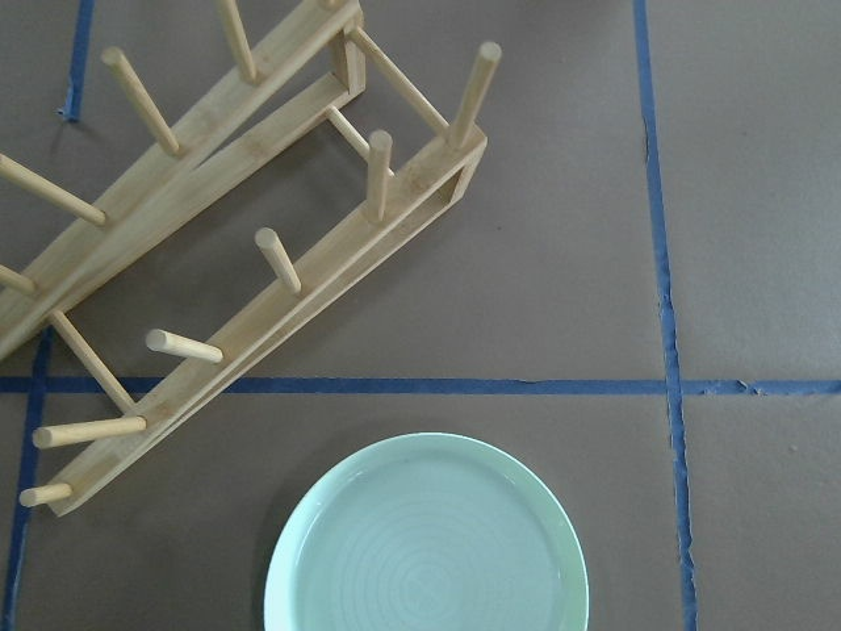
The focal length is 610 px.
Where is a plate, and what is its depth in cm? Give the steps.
Location: (427, 533)
Edge pixels: (283, 532), (573, 532)
Size in pixels = 573 - 283 = 290 px
Real size ≈ 17.0 cm
Depth = focal length * real size / size in pixels = 610 * 17.0 / 290 = 35.8 cm
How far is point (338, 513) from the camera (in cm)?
36.2
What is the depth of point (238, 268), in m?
0.392
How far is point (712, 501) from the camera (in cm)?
39.0
